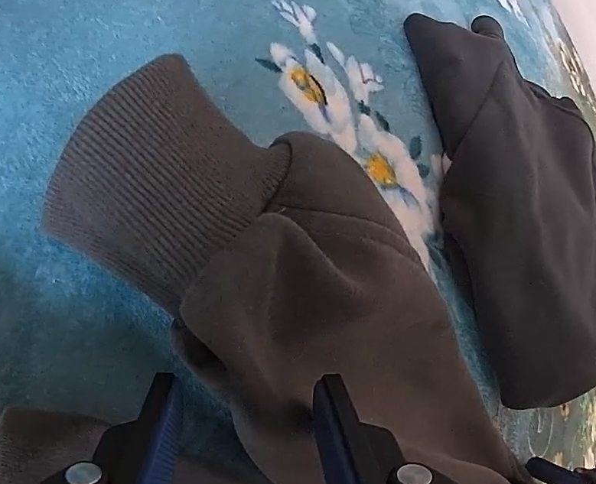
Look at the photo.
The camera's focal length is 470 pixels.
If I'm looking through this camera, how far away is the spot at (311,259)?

0.127 m.

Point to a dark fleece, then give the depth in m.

(525,198), 0.297 m

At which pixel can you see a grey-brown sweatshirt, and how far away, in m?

(311,275), 0.126 m

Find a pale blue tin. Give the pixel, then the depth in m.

I don't see any pale blue tin in this image.

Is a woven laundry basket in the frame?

No.

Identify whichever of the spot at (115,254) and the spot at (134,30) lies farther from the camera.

The spot at (134,30).

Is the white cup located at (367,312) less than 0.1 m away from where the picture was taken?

I can't see the white cup here.

